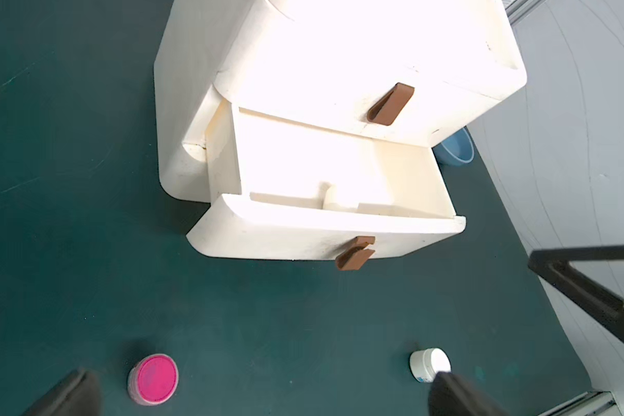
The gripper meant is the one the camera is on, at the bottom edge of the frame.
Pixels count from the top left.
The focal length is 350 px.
Current distance from fingertips to the brown tab handle located at (382,113) in inches? Return JSON.
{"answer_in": 9.4}
my fingertips and the white can located at (424,369): how far apart in inches? Return JSON.
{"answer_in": 15.6}
